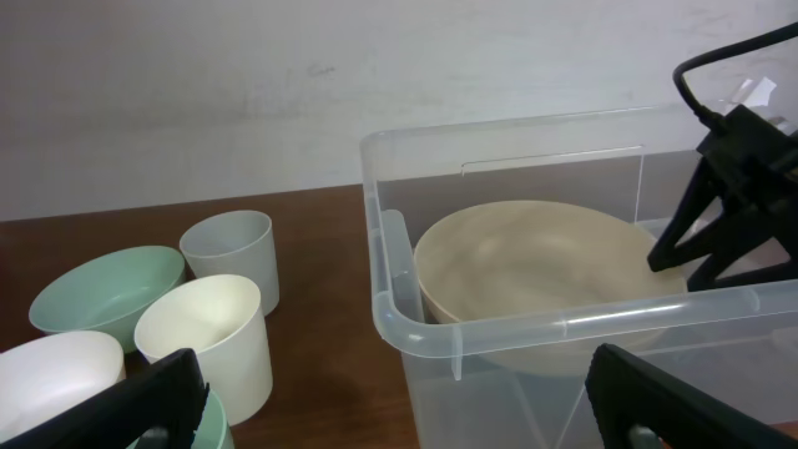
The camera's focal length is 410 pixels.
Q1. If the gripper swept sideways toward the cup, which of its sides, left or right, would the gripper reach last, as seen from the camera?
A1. Left.

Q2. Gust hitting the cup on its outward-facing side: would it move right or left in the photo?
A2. Right.

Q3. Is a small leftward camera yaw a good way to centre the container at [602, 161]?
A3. No.

